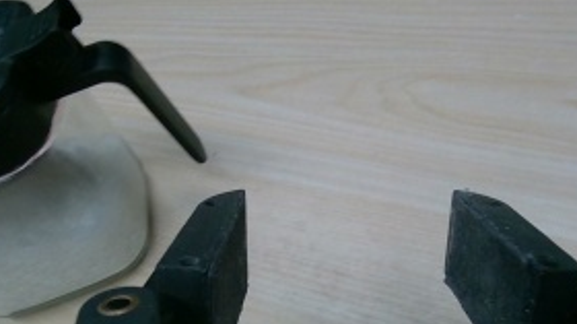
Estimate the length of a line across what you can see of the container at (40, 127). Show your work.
True size: about 10.4 cm
Edge pixels: (40, 13), (40, 304)
Size in the image = 304 - 13 = 291 px
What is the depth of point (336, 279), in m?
0.16
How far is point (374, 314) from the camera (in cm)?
15.0
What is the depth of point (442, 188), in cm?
17.5
